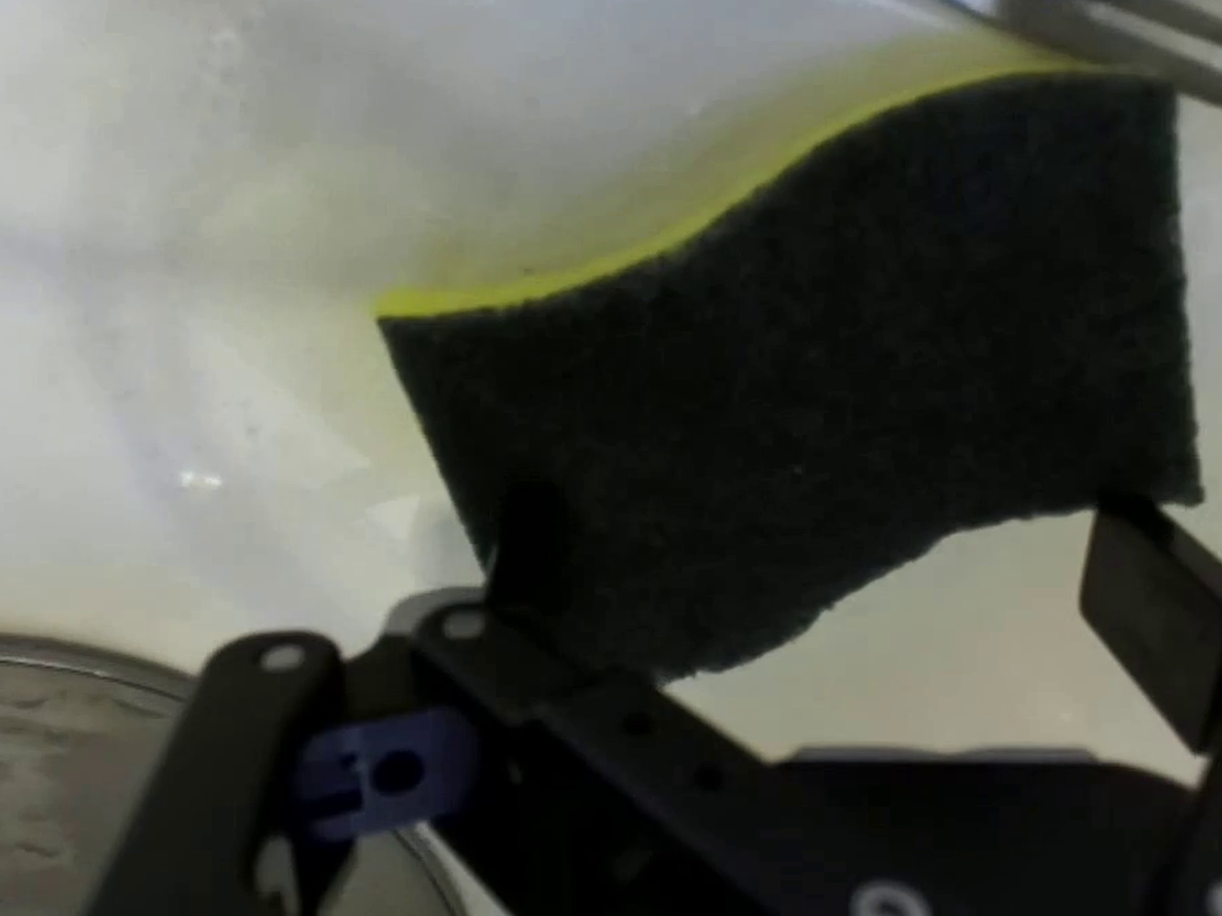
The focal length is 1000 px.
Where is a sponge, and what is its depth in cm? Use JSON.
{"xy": [867, 373], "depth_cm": 15.0}
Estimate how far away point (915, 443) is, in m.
0.15
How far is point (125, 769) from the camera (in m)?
0.16
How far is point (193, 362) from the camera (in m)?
0.16
